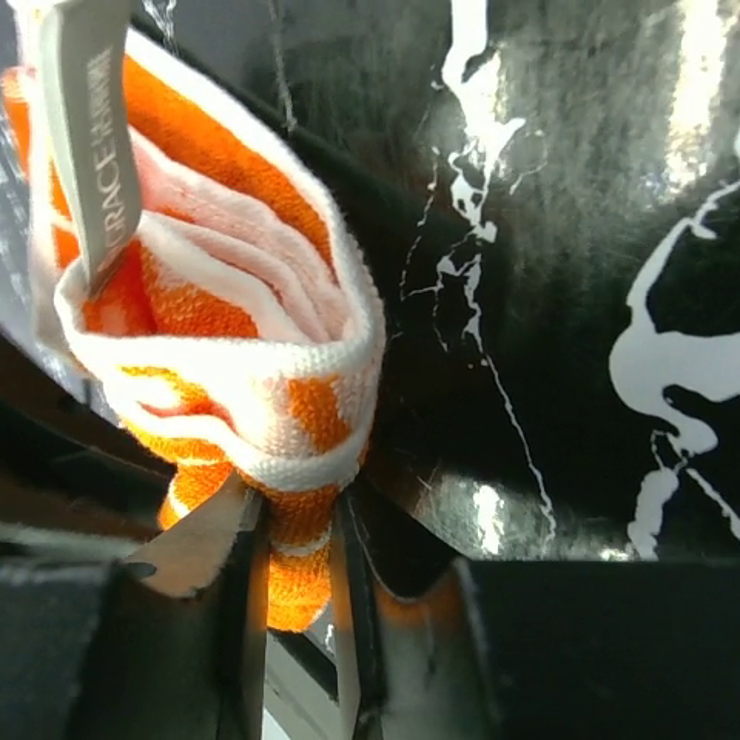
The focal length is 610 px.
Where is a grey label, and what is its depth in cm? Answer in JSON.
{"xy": [82, 31], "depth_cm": 9.1}
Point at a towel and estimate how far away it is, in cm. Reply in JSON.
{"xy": [233, 358], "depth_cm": 9.8}
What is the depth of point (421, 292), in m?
0.110
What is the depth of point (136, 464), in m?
0.189
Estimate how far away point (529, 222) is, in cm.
8.6
